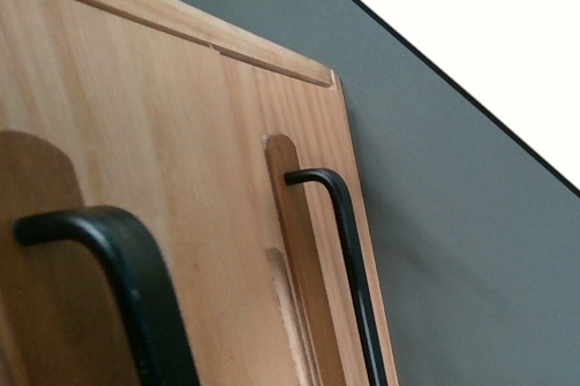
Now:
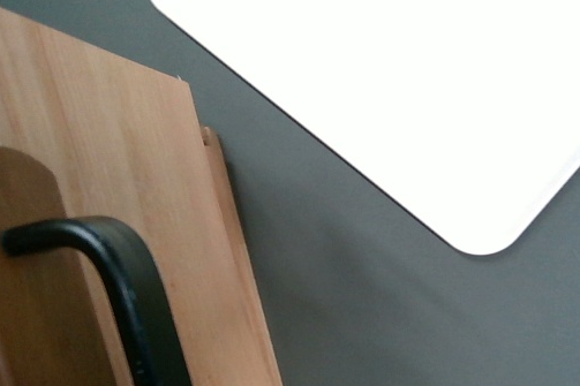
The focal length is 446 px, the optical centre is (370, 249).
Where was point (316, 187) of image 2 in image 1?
[448, 139]
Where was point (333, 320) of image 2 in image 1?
[453, 286]
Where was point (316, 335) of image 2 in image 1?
[432, 300]
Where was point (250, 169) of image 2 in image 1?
[374, 118]
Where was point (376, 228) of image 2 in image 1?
[513, 189]
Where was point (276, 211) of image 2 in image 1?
[399, 164]
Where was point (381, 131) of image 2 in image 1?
[532, 78]
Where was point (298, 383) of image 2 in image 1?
[407, 347]
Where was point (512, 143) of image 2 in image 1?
out of view
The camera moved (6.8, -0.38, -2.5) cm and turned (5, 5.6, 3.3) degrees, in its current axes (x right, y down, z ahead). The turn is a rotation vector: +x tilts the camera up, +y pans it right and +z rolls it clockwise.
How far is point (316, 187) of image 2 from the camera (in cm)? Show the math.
In image 1: (448, 139)
Lens distortion: small
Without the rotation = (448, 139) rotated by (-5, -5.6, -3.3) degrees = (398, 178)
Disparity in x = 398 - 316 = 82 px
Pixels from centre = 398 - 370 = 28 px
Depth = (focal length · move right - pixels from centre · move ahead) / disparity = (446 · 6.8 - 28 · (-2.5)) / 82 = (3032.8 - (-70)) / 82 = 3102.8 / 82 = 37.8 cm
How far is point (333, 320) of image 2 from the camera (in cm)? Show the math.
In image 1: (453, 286)
Lens distortion: small
Without the rotation = (453, 286) rotated by (-5, -5.6, -3.3) degrees = (412, 321)
Disparity in x = 412 - 333 = 79 px
Pixels from centre = 412 - 370 = 42 px
Depth = (focal length · move right - pixels from centre · move ahead) / disparity = (446 · 6.8 - 42 · (-2.5)) / 79 = (3032.8 - (-105)) / 79 = 3137.8 / 79 = 39.7 cm
